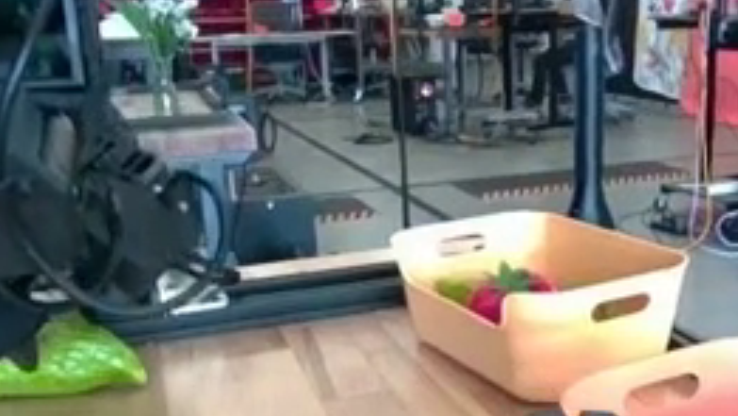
Operator: what depth is the surface at (513, 191) at
Answer in m. Roughly is fine.
Robot: 4.5 metres
Operator: distance from camera to the surface at (513, 89) in m? Roughly is fine.
Robot: 5.4 metres
Operator: Can you see whether the surface at (176, 411) or the surface at (309, 145) is farther from the camera?
Robot: the surface at (309, 145)
Operator: Depth to the surface at (159, 363), please. Answer in m. Roughly is fine.
Robot: 0.7 metres
